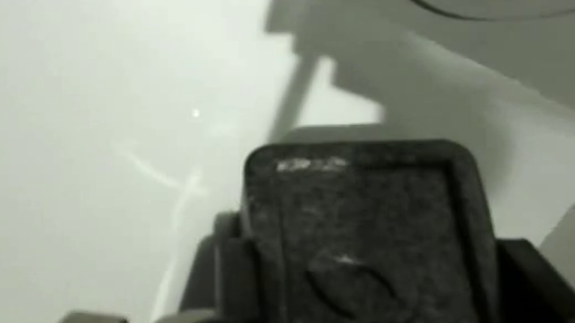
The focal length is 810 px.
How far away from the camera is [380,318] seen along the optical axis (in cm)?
15.0

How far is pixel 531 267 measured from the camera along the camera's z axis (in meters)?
0.154

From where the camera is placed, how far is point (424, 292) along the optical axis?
0.504 feet

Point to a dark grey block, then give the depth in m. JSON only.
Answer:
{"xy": [377, 236], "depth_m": 0.160}

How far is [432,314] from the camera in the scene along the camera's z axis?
0.151 metres

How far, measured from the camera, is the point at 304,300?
5.94 inches
